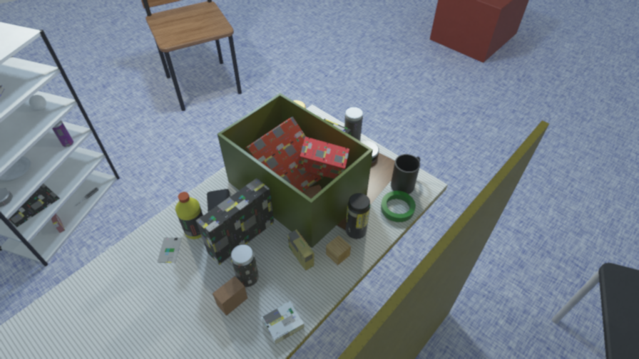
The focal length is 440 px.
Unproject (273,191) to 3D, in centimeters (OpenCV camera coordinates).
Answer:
(-13.1, 3.6, 126.8)

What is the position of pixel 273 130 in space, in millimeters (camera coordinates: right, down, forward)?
(-138, -146, 1329)

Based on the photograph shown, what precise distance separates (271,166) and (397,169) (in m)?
0.389

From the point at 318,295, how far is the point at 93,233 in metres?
1.509

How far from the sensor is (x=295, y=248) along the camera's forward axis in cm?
124.9

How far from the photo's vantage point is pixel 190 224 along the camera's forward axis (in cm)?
127.1

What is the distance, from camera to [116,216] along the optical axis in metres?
2.286

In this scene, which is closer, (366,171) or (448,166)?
(366,171)

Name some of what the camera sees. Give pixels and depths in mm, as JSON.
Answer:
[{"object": "box", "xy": [236, 220], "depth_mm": 1207}, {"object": "mug", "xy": [403, 177], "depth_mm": 1379}, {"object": "cube", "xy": [338, 250], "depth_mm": 1247}, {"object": "jar", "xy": [354, 122], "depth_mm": 1496}]

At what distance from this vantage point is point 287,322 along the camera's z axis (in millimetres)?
1133

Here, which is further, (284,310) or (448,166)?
(448,166)

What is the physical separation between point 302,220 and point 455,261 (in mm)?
419

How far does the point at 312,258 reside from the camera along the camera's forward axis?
48.51 inches

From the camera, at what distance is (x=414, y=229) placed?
7.353 ft

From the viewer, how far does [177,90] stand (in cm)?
270.4

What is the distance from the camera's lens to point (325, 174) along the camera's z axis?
4.330ft

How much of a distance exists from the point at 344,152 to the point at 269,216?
294mm

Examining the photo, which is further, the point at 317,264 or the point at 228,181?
the point at 228,181
